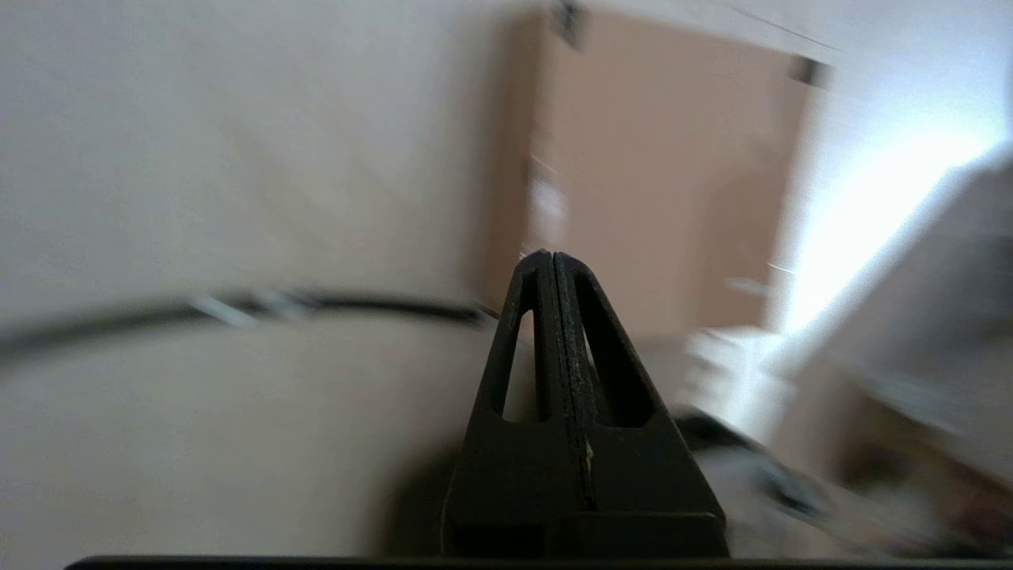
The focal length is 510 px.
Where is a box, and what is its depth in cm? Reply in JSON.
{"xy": [652, 117], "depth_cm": 51.2}
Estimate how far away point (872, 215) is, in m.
0.826
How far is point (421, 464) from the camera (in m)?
0.677
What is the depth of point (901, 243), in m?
0.873
